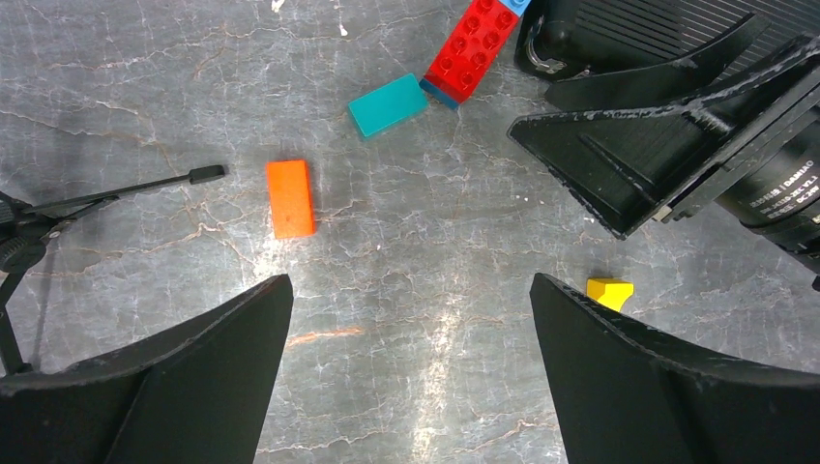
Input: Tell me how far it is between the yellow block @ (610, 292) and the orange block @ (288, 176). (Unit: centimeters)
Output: 25.5 centimeters
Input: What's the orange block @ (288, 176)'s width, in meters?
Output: 0.027 meters
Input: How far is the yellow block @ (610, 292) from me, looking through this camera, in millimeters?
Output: 326 millimeters
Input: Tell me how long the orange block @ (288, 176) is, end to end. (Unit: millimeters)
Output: 50 millimeters
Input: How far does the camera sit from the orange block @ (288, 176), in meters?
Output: 0.275 meters
